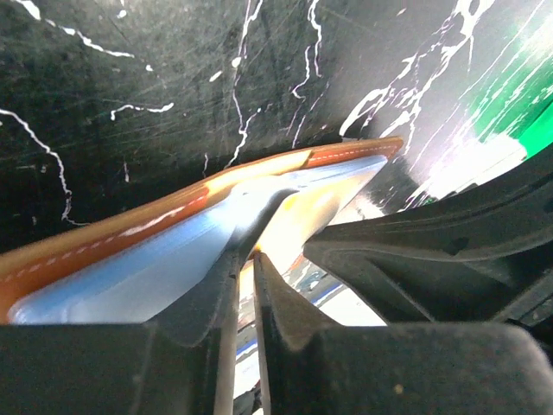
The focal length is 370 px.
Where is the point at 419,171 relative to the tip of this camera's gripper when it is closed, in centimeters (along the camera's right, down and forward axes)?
(11.0, -4.4, 11.5)

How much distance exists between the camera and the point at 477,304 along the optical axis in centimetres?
14.2

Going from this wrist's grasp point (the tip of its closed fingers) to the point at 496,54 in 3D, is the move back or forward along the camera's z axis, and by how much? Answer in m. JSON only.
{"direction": "forward", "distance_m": 0.032}

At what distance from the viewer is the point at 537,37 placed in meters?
0.201

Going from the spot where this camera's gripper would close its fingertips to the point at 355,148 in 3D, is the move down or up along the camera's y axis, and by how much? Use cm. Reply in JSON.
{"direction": "up", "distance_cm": 4.2}

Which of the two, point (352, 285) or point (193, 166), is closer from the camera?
point (193, 166)

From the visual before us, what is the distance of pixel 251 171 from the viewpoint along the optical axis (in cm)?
11.0

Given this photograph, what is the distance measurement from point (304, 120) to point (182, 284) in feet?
0.210

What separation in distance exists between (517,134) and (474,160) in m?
0.087

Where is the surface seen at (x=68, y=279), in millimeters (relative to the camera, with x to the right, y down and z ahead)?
(-48, 17, 83)

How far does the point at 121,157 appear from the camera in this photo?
0.077 metres

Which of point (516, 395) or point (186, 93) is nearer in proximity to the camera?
point (516, 395)

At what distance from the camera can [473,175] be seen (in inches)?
17.70

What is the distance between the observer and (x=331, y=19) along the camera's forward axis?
0.088 meters

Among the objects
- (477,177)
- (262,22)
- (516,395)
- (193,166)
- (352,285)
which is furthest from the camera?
(477,177)

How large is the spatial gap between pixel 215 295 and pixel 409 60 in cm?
10.0

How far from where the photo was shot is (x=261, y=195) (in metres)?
0.117

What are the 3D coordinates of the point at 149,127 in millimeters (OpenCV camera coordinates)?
(-26, -17, 76)

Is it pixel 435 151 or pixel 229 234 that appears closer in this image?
pixel 229 234

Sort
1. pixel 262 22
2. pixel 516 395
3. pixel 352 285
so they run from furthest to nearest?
pixel 352 285 → pixel 262 22 → pixel 516 395

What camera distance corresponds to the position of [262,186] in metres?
0.115

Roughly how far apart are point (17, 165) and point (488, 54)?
190 mm

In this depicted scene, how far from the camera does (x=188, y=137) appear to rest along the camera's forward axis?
0.086 m

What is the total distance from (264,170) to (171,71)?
0.050 m

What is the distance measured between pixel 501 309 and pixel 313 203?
0.072 meters

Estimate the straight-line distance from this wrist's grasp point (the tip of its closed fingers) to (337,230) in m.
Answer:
0.052

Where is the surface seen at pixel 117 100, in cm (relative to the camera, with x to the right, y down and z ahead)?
(-2.9, -1.9, 6.6)
